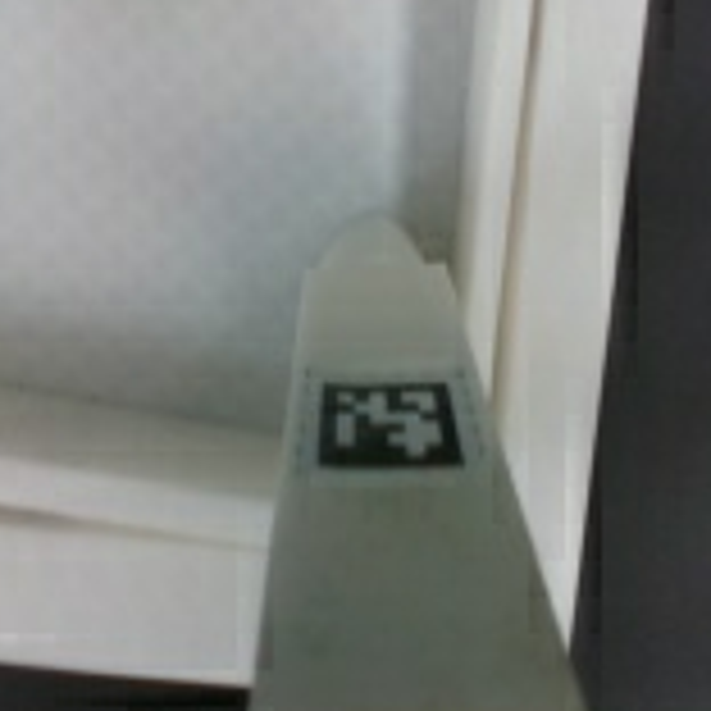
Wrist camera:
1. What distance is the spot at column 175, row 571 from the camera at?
The spot at column 175, row 571 sits about 16.9 centimetres away.
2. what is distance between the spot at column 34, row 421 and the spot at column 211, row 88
Just about 6.5 centimetres.
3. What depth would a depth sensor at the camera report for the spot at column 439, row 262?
Looks like 18.5 centimetres.
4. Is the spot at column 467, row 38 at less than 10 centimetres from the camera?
no
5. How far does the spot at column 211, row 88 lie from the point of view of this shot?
17.6 centimetres, roughly.
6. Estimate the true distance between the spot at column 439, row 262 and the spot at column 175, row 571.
It's about 7.8 centimetres.
